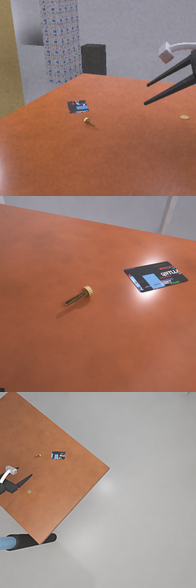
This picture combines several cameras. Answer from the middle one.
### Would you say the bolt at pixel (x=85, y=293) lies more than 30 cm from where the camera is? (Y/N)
N.

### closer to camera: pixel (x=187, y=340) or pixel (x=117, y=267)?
Pixel (x=187, y=340).

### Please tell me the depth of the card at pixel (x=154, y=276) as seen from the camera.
28.1 cm.

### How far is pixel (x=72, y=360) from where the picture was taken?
17.8 cm.

